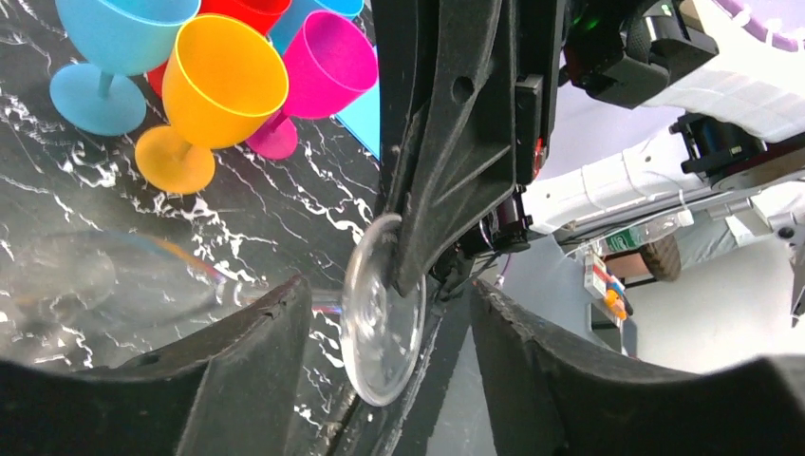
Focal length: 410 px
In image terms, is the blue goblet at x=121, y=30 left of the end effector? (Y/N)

Y.

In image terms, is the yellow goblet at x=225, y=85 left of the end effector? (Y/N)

Y.

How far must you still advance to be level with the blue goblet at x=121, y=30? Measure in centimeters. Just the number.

19.3

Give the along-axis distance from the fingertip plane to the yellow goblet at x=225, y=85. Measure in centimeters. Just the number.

24.5

